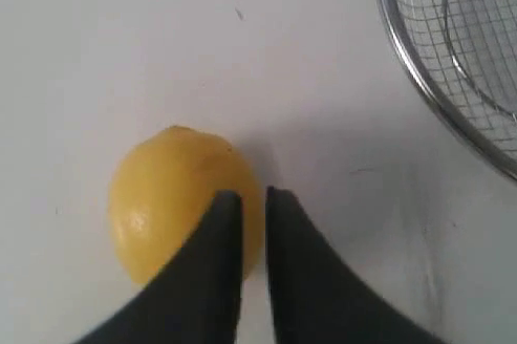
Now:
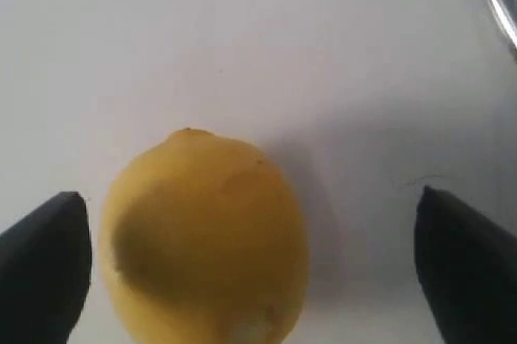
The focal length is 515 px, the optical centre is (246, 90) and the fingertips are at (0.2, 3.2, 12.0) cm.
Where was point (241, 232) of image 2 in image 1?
[211, 196]
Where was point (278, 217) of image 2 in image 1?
[240, 187]
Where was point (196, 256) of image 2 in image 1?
[177, 213]
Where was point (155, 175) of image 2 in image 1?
[149, 159]
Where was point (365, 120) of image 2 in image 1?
[314, 123]
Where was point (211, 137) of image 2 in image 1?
[192, 132]
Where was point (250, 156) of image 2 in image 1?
[221, 146]
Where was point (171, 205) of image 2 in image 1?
[160, 178]
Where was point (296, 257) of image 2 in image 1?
[252, 216]
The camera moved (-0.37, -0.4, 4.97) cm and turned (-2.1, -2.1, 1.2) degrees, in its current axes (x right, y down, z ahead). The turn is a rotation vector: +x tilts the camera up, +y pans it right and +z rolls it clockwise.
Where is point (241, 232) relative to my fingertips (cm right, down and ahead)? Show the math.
Same point in image 1: (211, 196)
Lens distortion: small
Corrected for the turn = (211, 196) rotated by (2.1, 2.1, -1.2) degrees = (232, 177)
Disparity in y = 177 - 232 = -55 px
Pixels from centre = 177 - 90 = 87 px
Depth = (focal length * move down - pixels from centre * move ahead) / disparity = (515 * (-0.4) - 87 * 4.97) / (-55) = (-206 - 432.39) / (-55) = -638.39 / (-55) = 11.6 cm
Right of the camera = (x - centre x) * depth / focal length = (241 - 246) * 11.6 / 515 = -0.1 cm
Down from the camera = (y - centre y) * depth / focal length = (232 - 90) * 11.6 / 515 = 3.2 cm
Offset = (right, down, depth) - fingertips = (-0.1, 3.2, 11.6) - (0.2, 3.2, 12.0) = (-0.3, 0.0, -0.4) cm
Would the fingertips close on that exact spot? yes
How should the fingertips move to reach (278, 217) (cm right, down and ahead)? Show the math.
Same point in image 1: (240, 187)
Lens distortion: small
Corrected for the turn = (240, 187) rotated by (2.1, 2.1, -1.2) degrees = (261, 168)
Disparity in y = 168 - 217 = -49 px
Pixels from centre = 168 - 90 = 78 px
Depth = (focal length * move down - pixels from centre * move ahead) / disparity = (515 * (-0.4) - 78 * 4.97) / (-49) = (-206 - 387.66) / (-49) = -593.66 / (-49) = 12.1 cm
Right of the camera = (x - centre x) * depth / focal length = (278 - 246) * 12.1 / 515 = 0.8 cm
Down from the camera = (y - centre y) * depth / focal length = (217 - 90) * 12.1 / 515 = 3.0 cm
Offset = (right, down, depth) - fingertips = (0.8, 3.0, 12.1) - (0.2, 3.2, 12.0) = (0.6, -0.2, 0.1) cm
Would the fingertips close on that exact spot? yes
